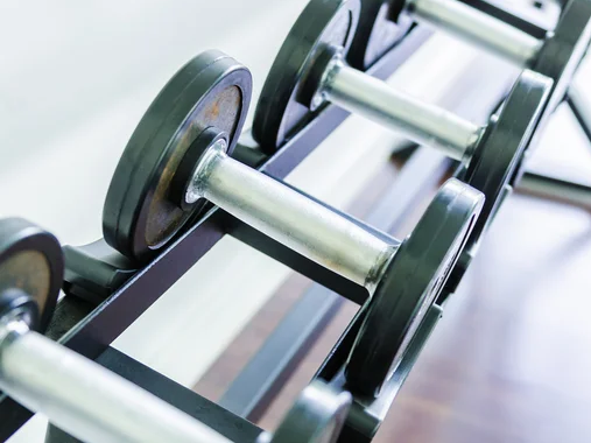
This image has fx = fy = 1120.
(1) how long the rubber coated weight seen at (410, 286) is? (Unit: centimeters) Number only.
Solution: 14.0
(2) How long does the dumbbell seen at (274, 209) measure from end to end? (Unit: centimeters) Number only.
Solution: 21.7
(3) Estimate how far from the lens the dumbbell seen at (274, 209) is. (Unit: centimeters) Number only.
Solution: 73.6
